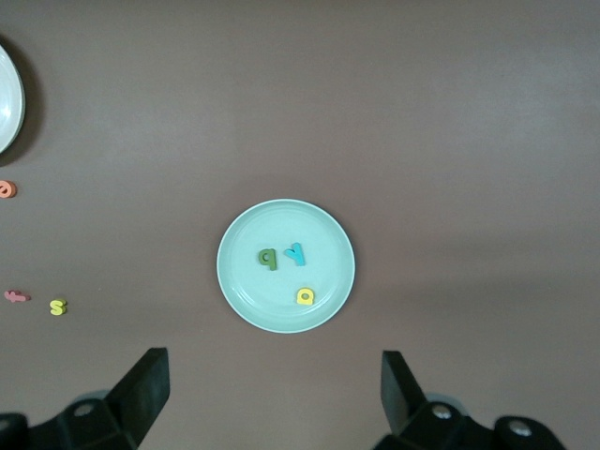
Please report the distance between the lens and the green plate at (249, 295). The camera is 55.0 cm from the green plate at (249, 295).
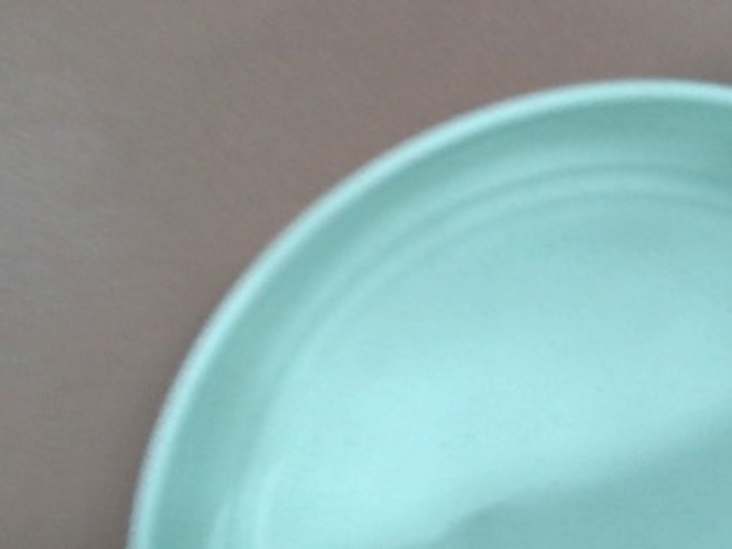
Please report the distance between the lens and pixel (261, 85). The camera is 19.2 cm from pixel (261, 85).
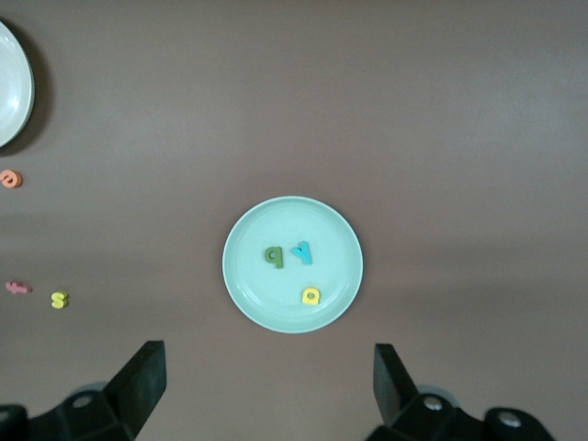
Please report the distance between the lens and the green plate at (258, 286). The camera is 53.1 cm from the green plate at (258, 286).
